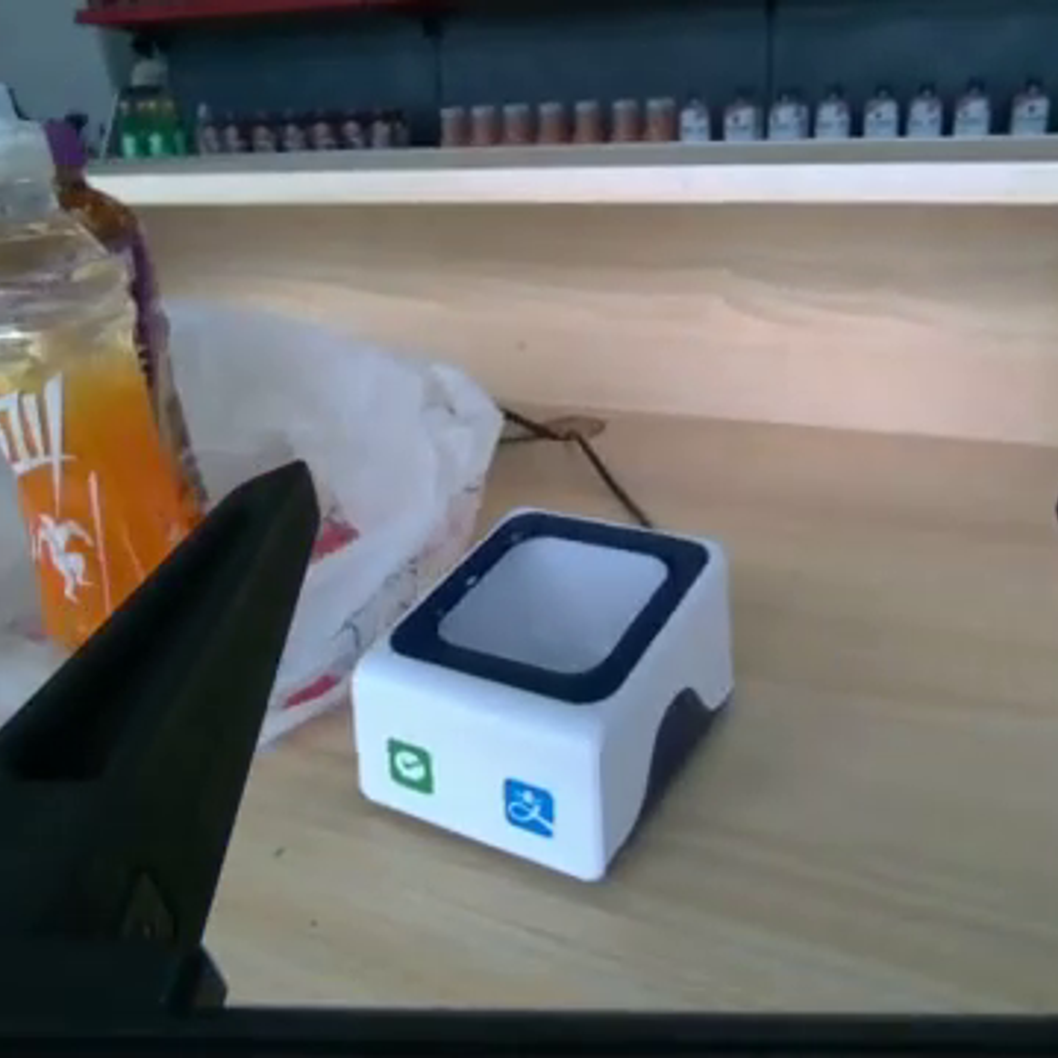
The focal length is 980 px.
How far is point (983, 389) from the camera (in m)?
0.59
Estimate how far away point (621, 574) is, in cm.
35.2
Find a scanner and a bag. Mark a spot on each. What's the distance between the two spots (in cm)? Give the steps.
Scanner: at (548, 692), depth ≈ 30.2 cm
Bag: at (365, 442), depth ≈ 54.3 cm
Gap in the image plane ≈ 15.5 cm
Depth gap = 54.3 - 30.2 = 24.1 cm
Straight-line distance = sqrt(gap in the image plane^2 + depth gap^2) = sqrt(15.5^2 + 24.1^2) = 28.7 cm
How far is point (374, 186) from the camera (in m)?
0.57
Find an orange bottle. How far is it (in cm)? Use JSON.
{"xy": [42, 442], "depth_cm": 37.3}
